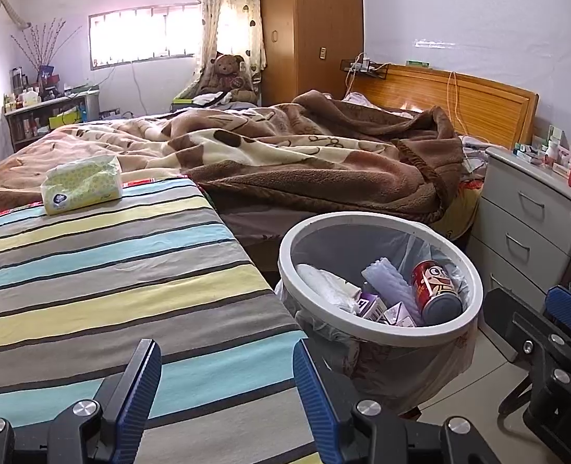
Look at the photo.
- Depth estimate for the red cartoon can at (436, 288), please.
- 325 millimetres
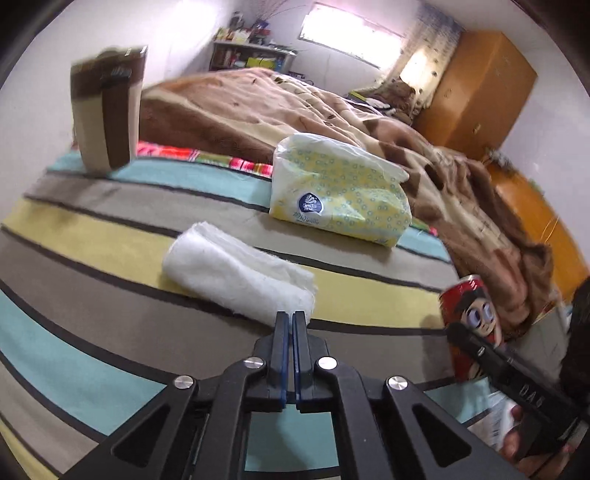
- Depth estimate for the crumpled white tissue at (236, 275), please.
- 128 millimetres
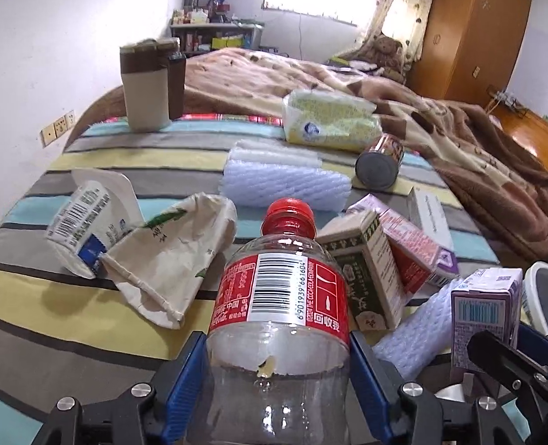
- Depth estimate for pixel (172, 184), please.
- 258 millimetres
